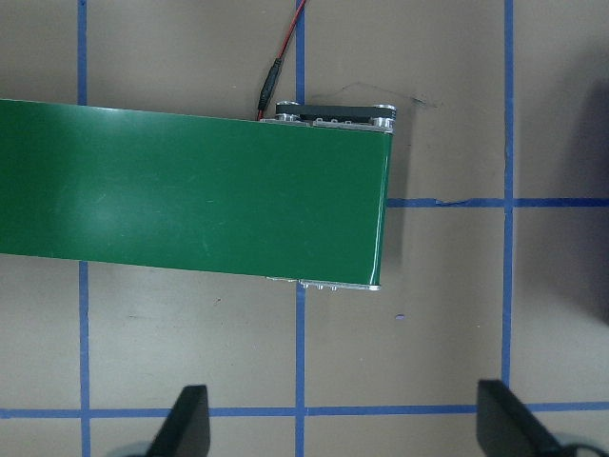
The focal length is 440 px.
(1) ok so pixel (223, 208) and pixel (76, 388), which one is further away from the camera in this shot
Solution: pixel (76, 388)
